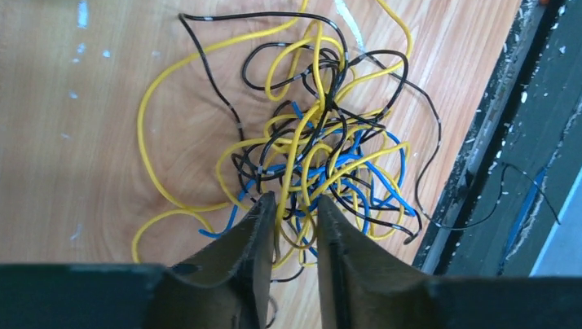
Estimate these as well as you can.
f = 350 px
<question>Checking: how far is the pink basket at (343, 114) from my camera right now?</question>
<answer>I can't spot any pink basket.</answer>
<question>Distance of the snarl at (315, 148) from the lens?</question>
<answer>0.144 m.</answer>
